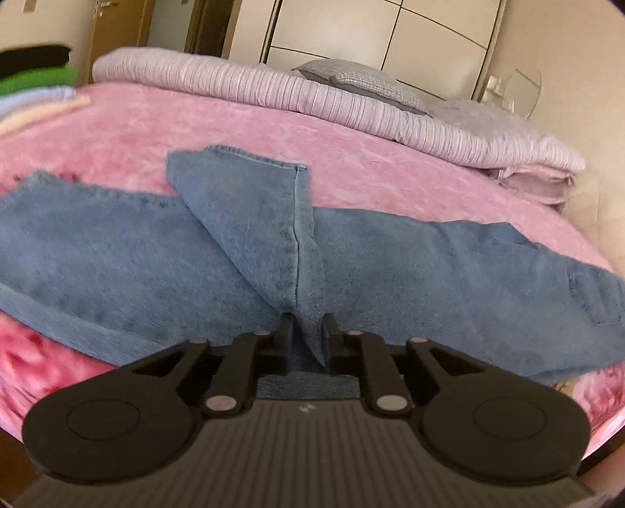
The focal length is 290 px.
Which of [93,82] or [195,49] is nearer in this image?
[93,82]

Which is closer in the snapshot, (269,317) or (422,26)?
(269,317)

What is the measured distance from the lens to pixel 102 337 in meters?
0.127

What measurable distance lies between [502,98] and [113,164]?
2.185 m

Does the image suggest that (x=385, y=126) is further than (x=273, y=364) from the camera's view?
Yes

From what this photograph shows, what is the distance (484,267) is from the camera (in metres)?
0.279

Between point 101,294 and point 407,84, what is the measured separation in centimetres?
229.1

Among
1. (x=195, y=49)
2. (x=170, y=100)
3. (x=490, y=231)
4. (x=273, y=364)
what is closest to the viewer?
(x=273, y=364)

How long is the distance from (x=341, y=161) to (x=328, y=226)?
296mm

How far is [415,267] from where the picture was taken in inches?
9.79

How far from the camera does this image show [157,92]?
2.308 ft

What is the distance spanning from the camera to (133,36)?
4.902 ft

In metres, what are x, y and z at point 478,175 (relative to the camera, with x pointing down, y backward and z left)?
(-0.265, -0.853, -0.580)

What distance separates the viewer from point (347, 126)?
0.795 meters

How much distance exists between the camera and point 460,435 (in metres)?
0.046

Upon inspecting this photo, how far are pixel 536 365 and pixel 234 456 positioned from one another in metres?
0.256

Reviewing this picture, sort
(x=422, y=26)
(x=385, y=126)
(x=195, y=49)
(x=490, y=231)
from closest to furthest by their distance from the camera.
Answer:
(x=490, y=231) < (x=385, y=126) < (x=422, y=26) < (x=195, y=49)

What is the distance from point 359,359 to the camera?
0.309 feet

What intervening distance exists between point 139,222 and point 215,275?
8.5cm

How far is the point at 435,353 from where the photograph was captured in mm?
86

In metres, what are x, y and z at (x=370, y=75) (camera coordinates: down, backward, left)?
(-0.588, -0.833, -0.210)

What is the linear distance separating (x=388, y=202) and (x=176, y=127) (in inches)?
15.80

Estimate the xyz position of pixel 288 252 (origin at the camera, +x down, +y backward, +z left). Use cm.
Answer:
(-0.1, -19.9, 1.3)
